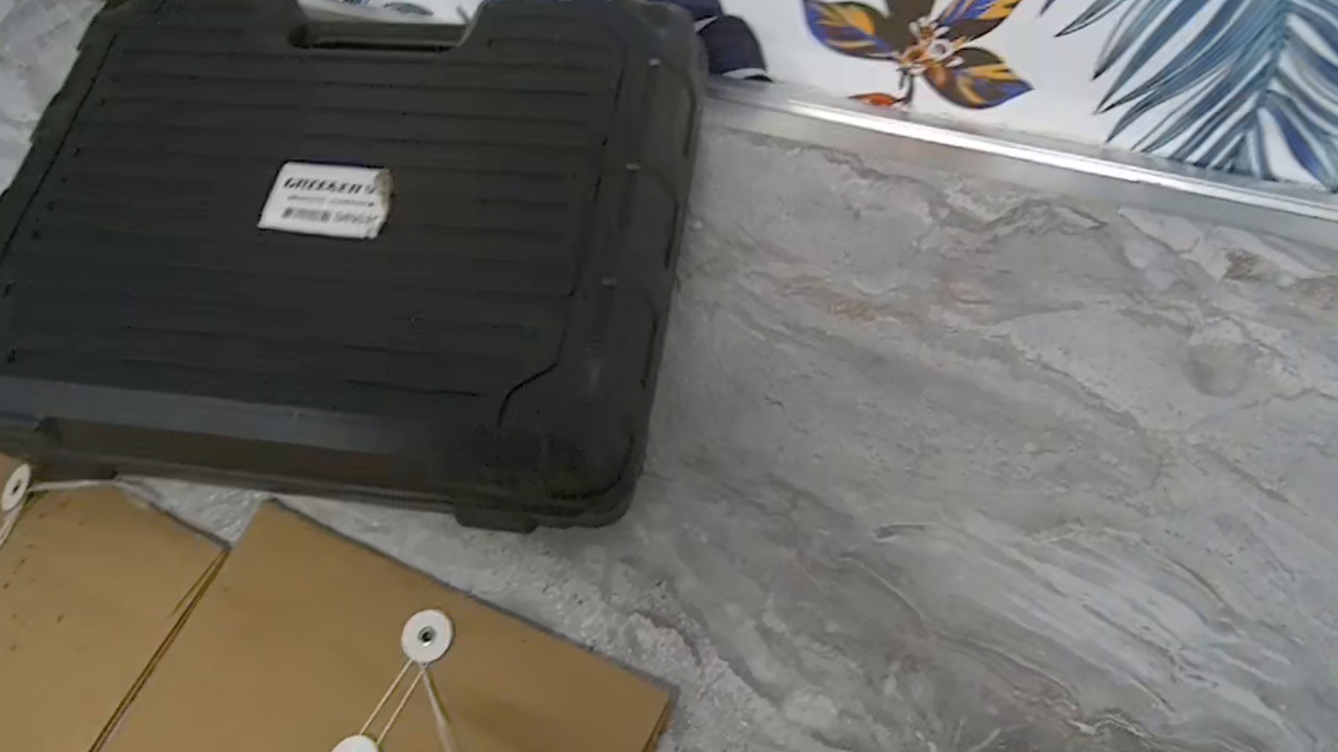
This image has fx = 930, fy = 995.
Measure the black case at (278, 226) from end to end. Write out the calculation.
Physical span ≈ 35.9 cm
Opposite edges: (5, 191), (671, 278)
Apparent span = √((671 - 5)² + (278 - 191)²) = 672 px
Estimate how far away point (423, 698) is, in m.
0.44
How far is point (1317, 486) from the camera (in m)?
0.45
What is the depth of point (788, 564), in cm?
45.2
